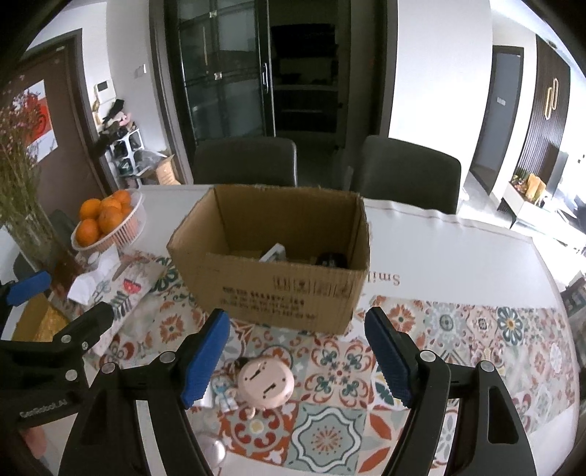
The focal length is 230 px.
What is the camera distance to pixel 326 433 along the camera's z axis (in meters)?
0.220

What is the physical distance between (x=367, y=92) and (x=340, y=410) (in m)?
1.567

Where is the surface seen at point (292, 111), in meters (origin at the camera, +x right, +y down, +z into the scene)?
(-0.061, -1.953, 2.710)

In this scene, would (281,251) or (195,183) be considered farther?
(195,183)

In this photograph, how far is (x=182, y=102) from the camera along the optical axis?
4.119 feet

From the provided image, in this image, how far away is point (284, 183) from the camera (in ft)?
2.077

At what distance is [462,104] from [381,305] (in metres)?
1.331

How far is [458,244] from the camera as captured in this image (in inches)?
17.55

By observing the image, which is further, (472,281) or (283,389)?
(472,281)

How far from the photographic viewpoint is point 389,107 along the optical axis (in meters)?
0.990

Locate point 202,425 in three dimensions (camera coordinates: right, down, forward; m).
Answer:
(-0.129, 0.238, 0.221)

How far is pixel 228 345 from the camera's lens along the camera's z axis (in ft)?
1.023

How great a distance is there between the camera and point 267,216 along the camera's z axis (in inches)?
14.29

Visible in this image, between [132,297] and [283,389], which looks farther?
[132,297]

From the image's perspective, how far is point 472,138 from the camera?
94.4 cm

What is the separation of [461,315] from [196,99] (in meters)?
1.867

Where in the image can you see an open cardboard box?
(278, 292)
